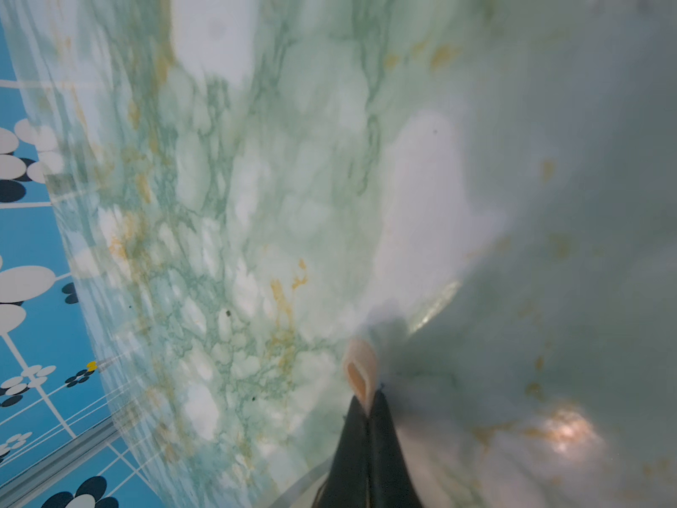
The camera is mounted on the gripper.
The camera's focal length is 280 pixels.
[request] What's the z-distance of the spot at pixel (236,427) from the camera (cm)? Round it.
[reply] Estimated at 18 centimeters.
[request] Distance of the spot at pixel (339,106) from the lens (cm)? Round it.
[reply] Close to 7 centimeters.
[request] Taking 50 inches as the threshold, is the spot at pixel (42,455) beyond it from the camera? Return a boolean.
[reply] false
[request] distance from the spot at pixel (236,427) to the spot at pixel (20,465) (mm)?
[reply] It's about 671 millimeters.
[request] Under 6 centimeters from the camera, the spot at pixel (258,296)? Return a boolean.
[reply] false
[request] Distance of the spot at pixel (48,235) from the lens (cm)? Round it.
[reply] Somewhere near 36 centimeters.
